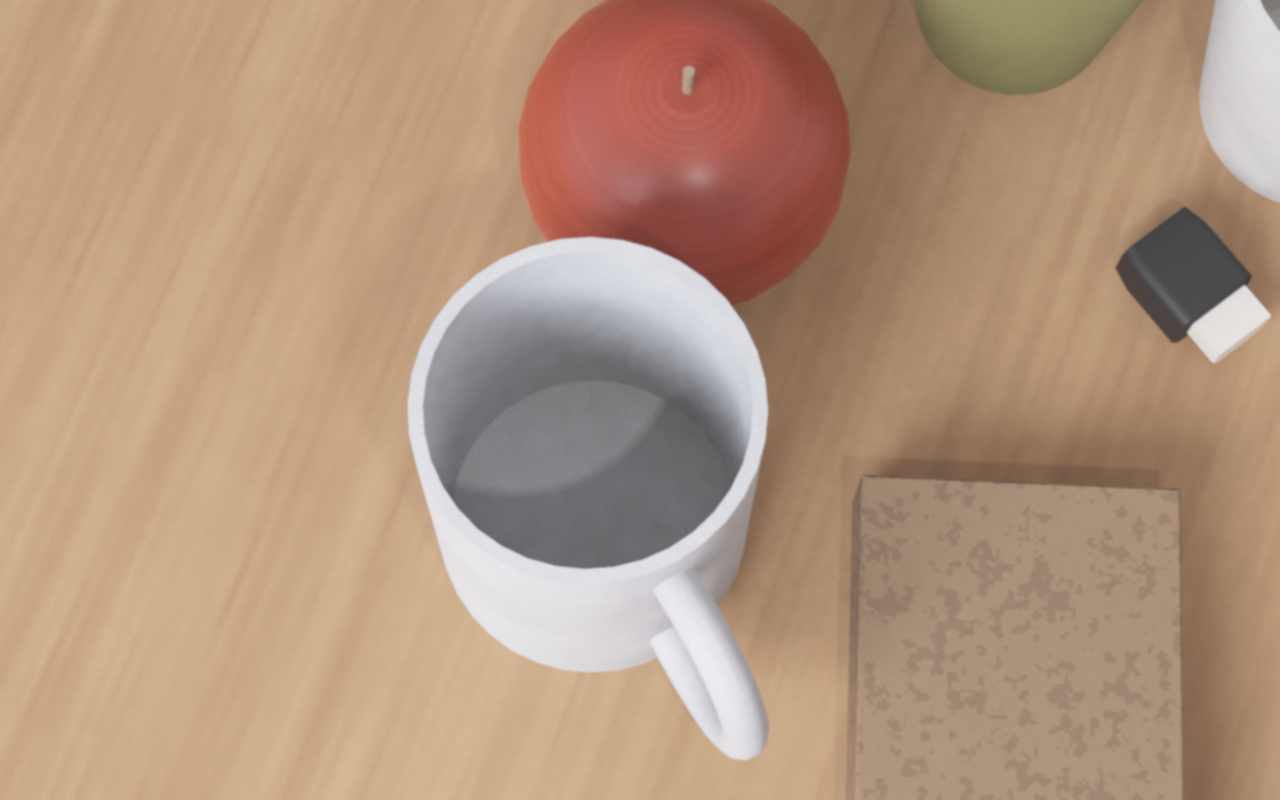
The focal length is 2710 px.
41 cm: is the plug at (x=1192, y=285) farther than that from the camera? yes
100 cm: is the mug at (x=598, y=466) farther than that from the camera? no
96 cm: is point (x=629, y=482) farther than that from the camera? no
100 cm: is point (x=618, y=263) farther than that from the camera? no
100 cm: is point (x=455, y=517) farther than that from the camera? no
40 cm: is point (x=953, y=606) farther than that from the camera? yes
